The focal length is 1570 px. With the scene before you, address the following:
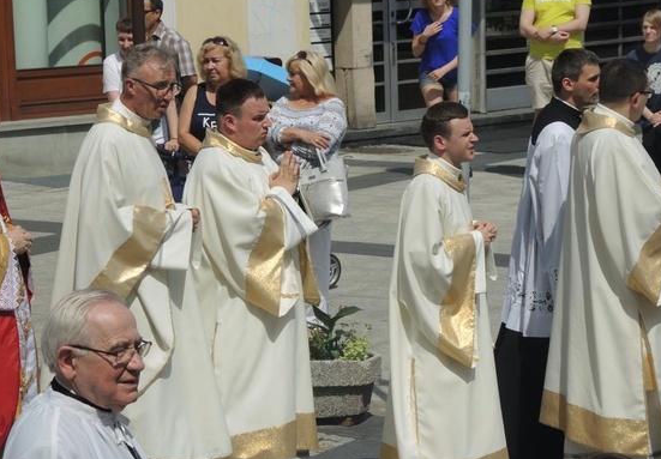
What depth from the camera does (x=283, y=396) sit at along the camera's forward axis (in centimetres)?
633

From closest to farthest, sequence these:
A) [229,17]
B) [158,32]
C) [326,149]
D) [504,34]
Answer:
[326,149] → [158,32] → [229,17] → [504,34]

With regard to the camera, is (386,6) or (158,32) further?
(386,6)

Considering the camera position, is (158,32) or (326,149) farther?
(158,32)

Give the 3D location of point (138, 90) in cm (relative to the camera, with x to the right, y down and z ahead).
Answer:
(-75, -54, 613)

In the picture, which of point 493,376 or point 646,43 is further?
point 646,43

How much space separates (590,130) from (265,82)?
6982 mm

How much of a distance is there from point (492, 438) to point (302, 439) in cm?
81

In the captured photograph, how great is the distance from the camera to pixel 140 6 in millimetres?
8884

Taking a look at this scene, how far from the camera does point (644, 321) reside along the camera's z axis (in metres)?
6.35

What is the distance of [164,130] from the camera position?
10.4m

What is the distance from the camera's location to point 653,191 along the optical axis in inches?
245

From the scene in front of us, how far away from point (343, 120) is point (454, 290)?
2.69 m

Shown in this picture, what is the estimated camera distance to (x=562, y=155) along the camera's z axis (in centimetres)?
693

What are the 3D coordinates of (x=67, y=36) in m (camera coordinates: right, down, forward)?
(-2.73, -2.00, 16.32)

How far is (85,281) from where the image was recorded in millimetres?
6029

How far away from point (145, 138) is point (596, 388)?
2.08 m

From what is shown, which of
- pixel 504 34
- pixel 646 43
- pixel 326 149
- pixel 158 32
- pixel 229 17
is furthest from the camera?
pixel 504 34

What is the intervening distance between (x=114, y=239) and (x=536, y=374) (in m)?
2.09

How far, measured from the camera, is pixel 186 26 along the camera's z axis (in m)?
16.6

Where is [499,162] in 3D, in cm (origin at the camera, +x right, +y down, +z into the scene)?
(176, -70, 1628)

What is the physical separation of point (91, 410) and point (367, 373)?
3935mm

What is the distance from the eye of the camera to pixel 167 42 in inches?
445
